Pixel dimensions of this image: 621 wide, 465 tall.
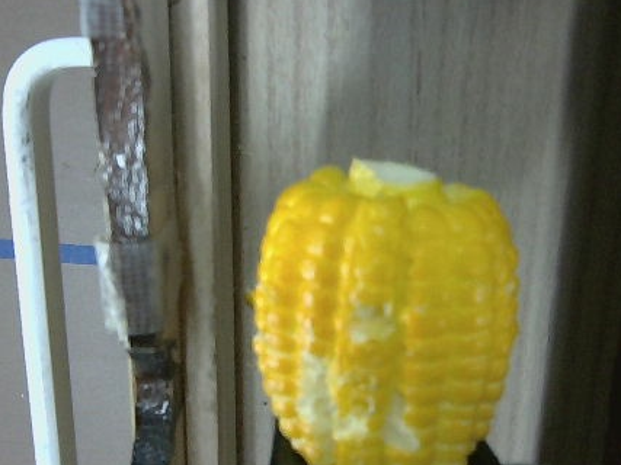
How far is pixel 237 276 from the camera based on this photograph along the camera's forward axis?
0.213 meters

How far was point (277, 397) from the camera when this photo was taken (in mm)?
122

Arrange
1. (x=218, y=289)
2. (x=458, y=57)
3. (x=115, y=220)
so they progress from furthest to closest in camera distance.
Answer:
(x=458, y=57), (x=218, y=289), (x=115, y=220)

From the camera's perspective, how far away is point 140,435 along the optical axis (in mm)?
164

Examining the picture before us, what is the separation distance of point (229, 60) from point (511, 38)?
83 mm

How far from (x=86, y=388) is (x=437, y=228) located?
29.6cm

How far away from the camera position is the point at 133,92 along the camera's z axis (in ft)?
0.428

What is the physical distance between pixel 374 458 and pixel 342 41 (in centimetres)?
12.4

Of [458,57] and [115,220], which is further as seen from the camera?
[458,57]

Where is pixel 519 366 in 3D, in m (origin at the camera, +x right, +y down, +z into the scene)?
(0.070, 0.045, 0.229)

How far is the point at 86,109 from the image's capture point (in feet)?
1.047

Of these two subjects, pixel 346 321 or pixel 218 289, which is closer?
pixel 346 321

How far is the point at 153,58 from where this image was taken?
0.138 metres

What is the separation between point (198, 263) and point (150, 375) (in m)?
0.029

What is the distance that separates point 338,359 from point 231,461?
10.0 cm

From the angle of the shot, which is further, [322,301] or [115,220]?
[115,220]

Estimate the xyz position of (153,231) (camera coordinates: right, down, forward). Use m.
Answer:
(-0.033, 0.000, 0.140)

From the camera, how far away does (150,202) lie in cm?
13.9

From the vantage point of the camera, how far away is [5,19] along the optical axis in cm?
30.7

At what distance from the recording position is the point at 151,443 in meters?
0.164

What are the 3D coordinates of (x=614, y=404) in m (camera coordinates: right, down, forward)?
(0.062, 0.035, 0.138)

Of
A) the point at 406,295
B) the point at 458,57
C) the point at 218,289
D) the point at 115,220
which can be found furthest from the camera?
the point at 458,57

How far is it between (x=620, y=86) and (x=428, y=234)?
124 mm
